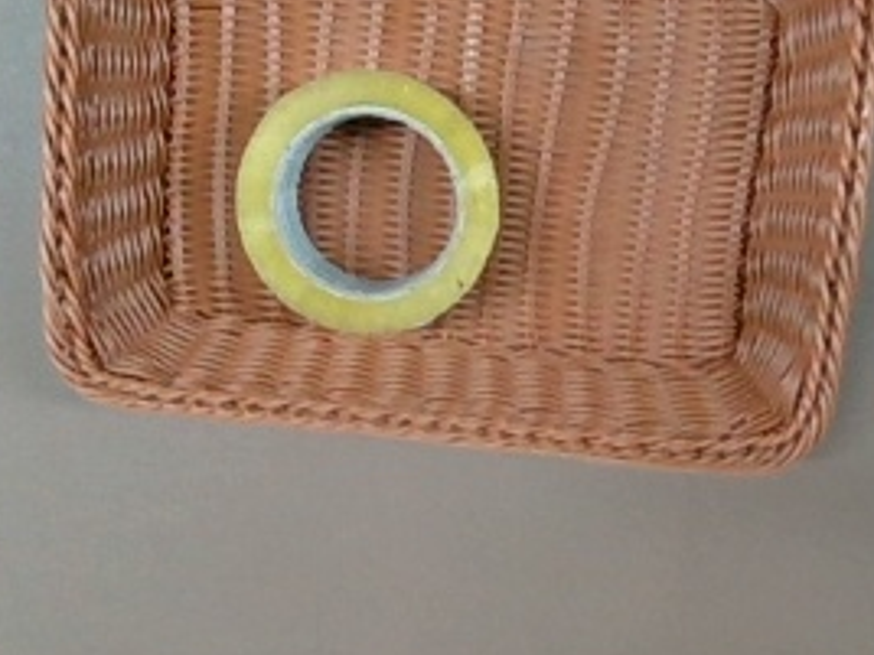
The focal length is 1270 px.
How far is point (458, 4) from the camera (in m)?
0.573
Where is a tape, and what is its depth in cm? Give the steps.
Location: (347, 301)
Edges: (239, 202), (497, 202)
Apparent size = 497 − 239 = 258 px
Actual size ≈ 11.2 cm
Distance = focal length × actual size ÷ apparent size = 1270 × 11.2 ÷ 258 = 55.1 cm
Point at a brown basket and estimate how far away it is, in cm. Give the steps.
Location: (660, 40)
Edges: (46, 100), (866, 187)
Apparent size = √((866 − 46)² + (187 − 100)²) = 825 px
Actual size ≈ 34.5 cm
Distance = focal length × actual size ÷ apparent size = 1270 × 34.5 ÷ 825 = 53.1 cm
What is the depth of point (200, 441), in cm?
61.6
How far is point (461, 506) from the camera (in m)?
0.622
